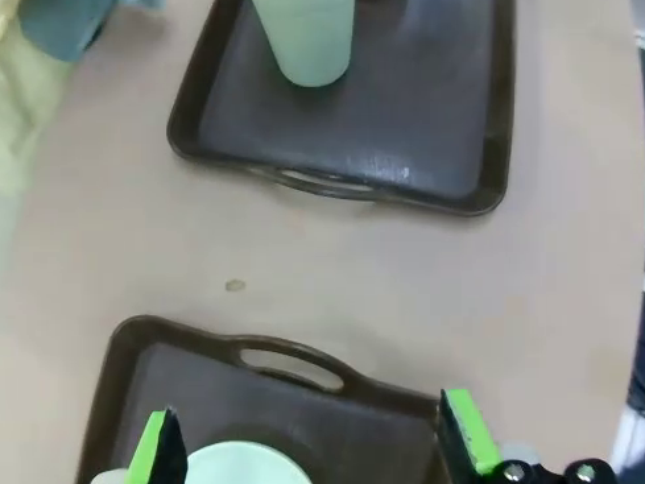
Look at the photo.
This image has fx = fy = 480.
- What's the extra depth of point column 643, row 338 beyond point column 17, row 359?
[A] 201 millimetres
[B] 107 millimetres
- [B] 107 millimetres
